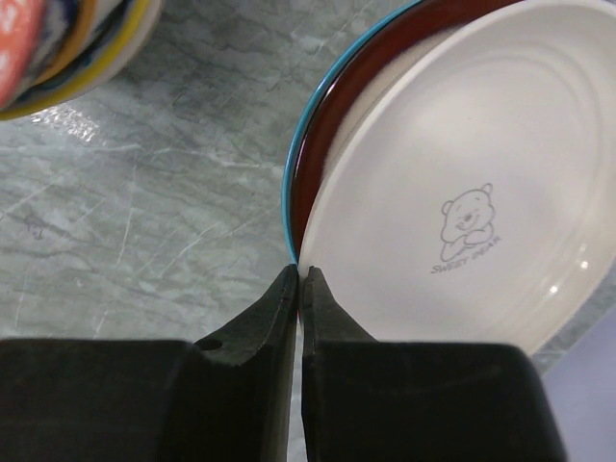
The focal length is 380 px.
Report the depth value at the spot at pixel (132, 243). In cm, please. Digits only.
Answer: 20.8
distance from camera to the spot at pixel (279, 98) (cm)? Digits only.
Answer: 19.2
Depth estimate for the spot at pixel (588, 49), please. In cm, please. Digits only.
Answer: 14.5
